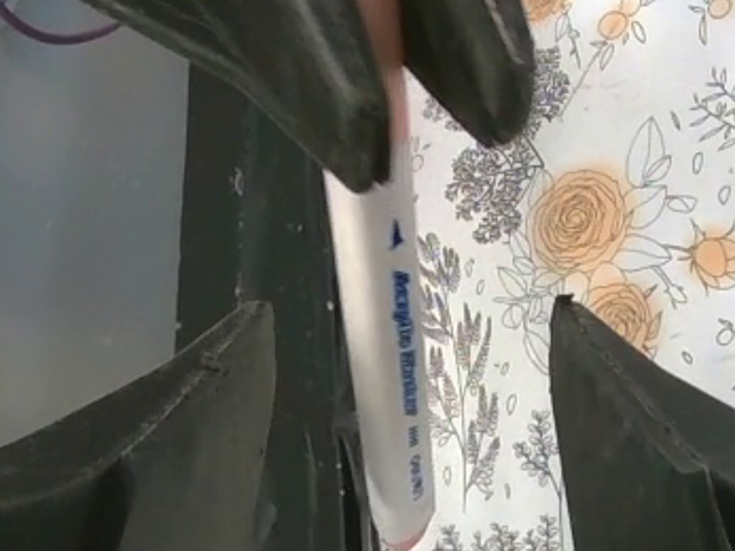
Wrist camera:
Operator: Please compute the straight-line distance between the point at [178, 119] and the point at [329, 130].
A) 21 cm B) 46 cm
Robot: B
Operator: Of the point at [316, 454] and the point at [636, 329], which sits deeper in the scene?
A) the point at [636, 329] B) the point at [316, 454]
Robot: B
Operator: camera to the point at [329, 130] distance pls
A) 45 cm B) 26 cm C) 9 cm D) 15 cm
Robot: C
